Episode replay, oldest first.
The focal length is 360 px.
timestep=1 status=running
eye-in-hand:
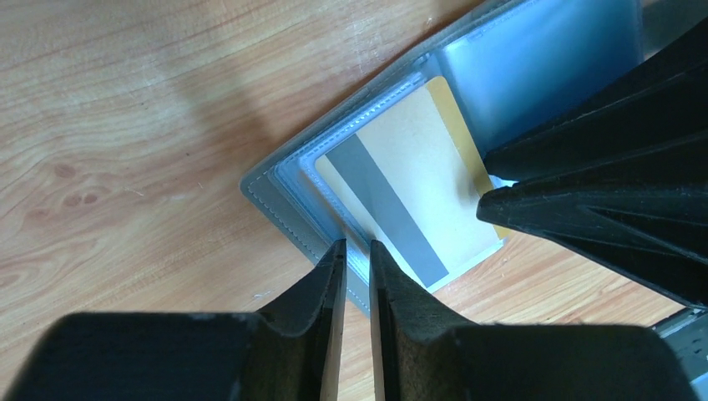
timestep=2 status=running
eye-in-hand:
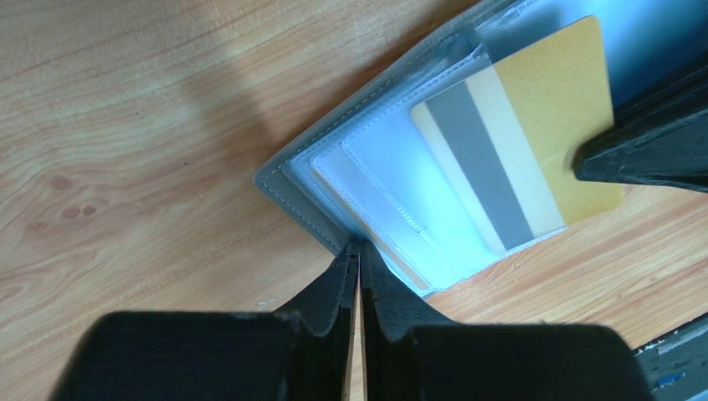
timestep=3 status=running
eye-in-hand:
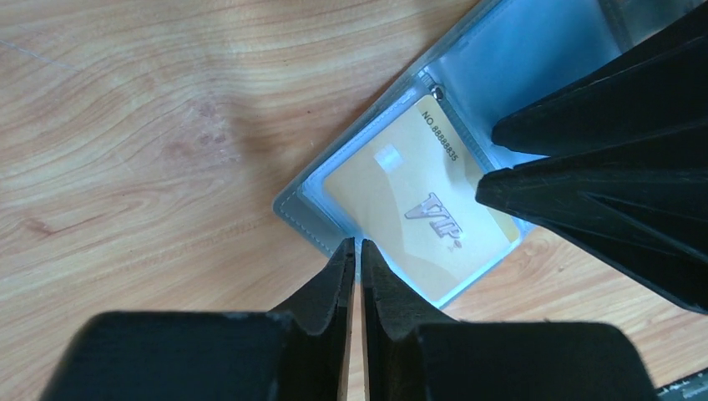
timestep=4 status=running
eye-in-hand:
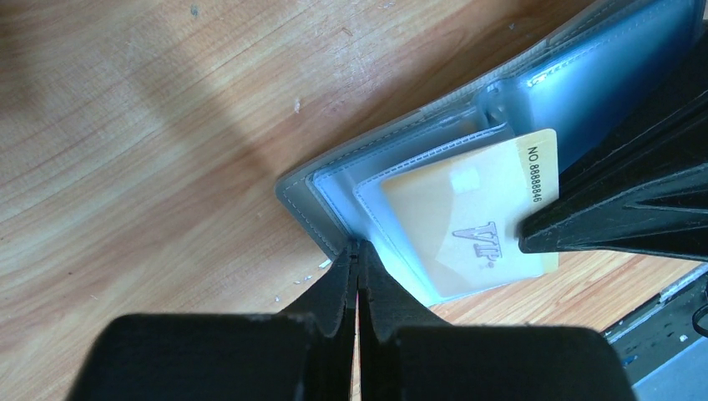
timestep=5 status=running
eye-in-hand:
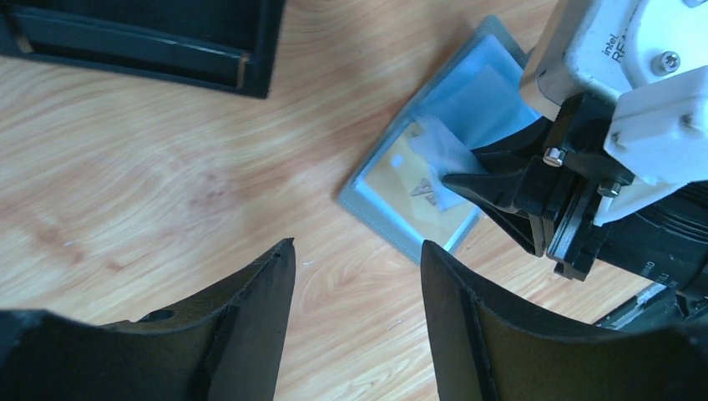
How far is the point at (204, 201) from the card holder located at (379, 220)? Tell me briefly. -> Roughly 115 millimeters.
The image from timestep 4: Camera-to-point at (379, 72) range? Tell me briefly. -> Approximately 122 millimeters.
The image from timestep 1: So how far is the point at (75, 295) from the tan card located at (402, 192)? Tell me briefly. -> Roughly 131 millimeters.
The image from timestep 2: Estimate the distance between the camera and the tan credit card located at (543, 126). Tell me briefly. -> About 116 millimeters.
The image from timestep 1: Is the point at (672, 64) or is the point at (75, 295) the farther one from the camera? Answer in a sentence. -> The point at (75, 295) sits farther back.
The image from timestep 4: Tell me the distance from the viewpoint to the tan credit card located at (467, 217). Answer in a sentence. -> It's roughly 129 millimeters from the lens.
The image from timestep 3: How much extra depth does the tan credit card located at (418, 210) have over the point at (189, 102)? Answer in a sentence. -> That's about 27 millimeters.
